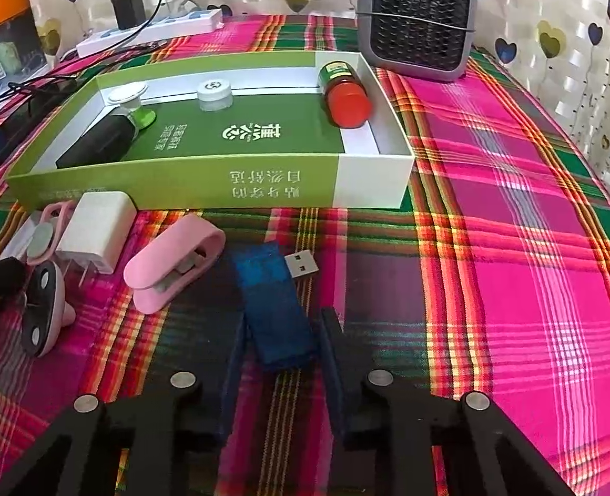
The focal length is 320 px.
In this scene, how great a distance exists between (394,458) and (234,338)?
0.202ft

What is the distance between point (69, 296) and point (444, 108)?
0.30 metres

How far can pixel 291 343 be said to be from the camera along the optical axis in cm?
11.3

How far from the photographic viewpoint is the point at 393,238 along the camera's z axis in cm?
15.9

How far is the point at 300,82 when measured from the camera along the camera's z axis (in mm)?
247

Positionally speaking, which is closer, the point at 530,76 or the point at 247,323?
the point at 247,323

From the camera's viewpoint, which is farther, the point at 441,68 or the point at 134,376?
the point at 441,68

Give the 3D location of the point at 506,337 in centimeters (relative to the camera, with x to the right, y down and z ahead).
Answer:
(9.4, 4.2, 12.5)

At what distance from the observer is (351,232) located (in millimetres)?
160

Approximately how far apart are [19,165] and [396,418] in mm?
240

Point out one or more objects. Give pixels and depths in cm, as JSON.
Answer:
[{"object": "black key fob", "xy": [40, 310], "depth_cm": 10.5}, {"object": "plaid tablecloth", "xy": [515, 251], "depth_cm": 15.5}, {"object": "red-capped bottle", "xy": [344, 95], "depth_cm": 19.3}, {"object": "green-and-white box", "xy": [374, 183], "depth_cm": 15.5}, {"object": "white charger", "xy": [95, 230], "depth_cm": 13.3}, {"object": "blue USB stick", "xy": [273, 304], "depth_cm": 12.1}]

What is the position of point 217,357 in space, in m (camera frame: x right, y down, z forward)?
(-0.025, 0.032, 0.089)

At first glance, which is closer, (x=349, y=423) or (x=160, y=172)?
(x=349, y=423)

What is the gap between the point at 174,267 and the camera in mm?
120

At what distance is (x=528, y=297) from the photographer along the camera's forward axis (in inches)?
5.42

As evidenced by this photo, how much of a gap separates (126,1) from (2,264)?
473 mm

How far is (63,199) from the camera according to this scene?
15.0 cm

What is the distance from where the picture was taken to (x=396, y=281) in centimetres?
14.4
